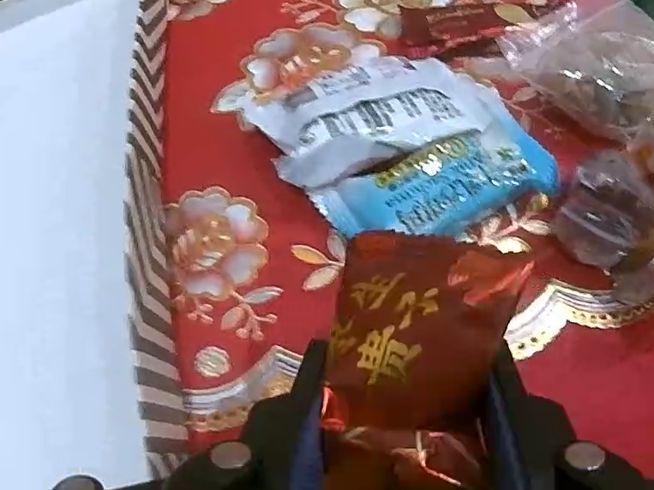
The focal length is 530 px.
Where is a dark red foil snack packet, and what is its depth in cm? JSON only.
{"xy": [423, 308], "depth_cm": 10.0}
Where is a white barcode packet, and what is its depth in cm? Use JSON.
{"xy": [352, 119], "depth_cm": 17.8}
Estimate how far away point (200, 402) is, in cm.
16.4
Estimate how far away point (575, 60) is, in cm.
19.1
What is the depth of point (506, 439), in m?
0.084
